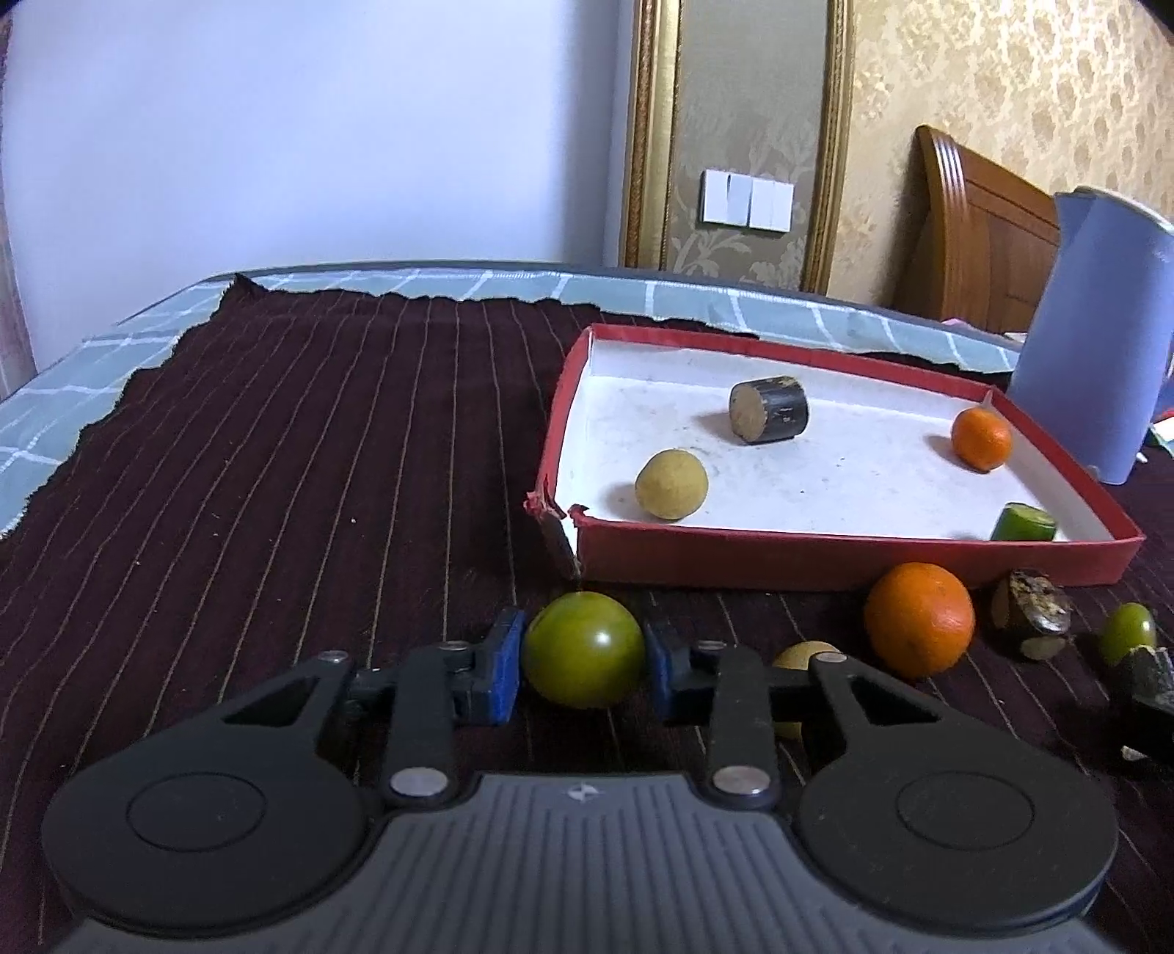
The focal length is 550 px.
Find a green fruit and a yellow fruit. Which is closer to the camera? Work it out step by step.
Green fruit: pixel (585, 643), depth: about 12.9 cm
Yellow fruit: pixel (674, 481), depth: about 21.2 cm
Compare the depths: 12.9 < 21.2
Closer: green fruit
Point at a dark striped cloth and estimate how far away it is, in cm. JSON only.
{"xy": [320, 478], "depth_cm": 24.2}
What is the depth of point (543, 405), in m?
0.31
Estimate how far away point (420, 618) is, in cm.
18.1
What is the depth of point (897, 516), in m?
0.24
